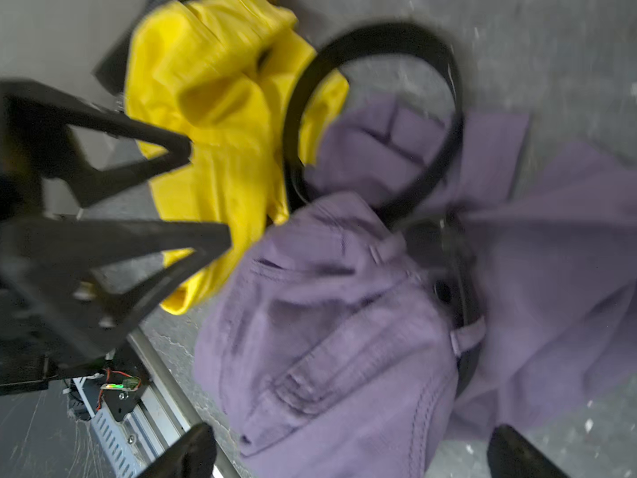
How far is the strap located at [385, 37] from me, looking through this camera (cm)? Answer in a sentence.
It's 34.0 cm away.
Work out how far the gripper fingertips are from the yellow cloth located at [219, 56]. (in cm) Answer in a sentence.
I'd put it at 36.9 cm.
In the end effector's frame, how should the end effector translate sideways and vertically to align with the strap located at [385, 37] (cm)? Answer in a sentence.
Shift 3.0 cm to the right and 15.4 cm up.
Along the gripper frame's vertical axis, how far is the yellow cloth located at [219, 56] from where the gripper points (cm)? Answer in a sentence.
Go 13.3 cm up.
